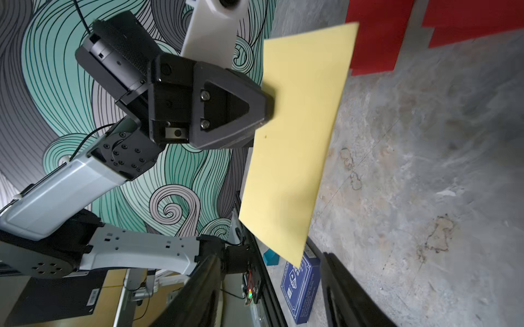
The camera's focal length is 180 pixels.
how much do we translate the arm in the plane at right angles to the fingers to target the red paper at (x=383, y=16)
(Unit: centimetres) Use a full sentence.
To face the red paper at (x=383, y=16) head-on, the hand should translate 11.7 cm to the right and 12.8 cm up.

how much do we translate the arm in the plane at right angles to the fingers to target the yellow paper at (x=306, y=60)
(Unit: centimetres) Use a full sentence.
To face the yellow paper at (x=306, y=60) head-on, the hand should translate 2.1 cm to the right and 8.9 cm up.

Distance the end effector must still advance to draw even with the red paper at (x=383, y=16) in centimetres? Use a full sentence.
Ignoring sideways offset, the red paper at (x=383, y=16) is ahead of the fingertips along the approach axis by 16.8 cm.

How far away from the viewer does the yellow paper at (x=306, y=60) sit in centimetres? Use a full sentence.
From the look of it, the yellow paper at (x=306, y=60) is 10.0 cm from the camera.

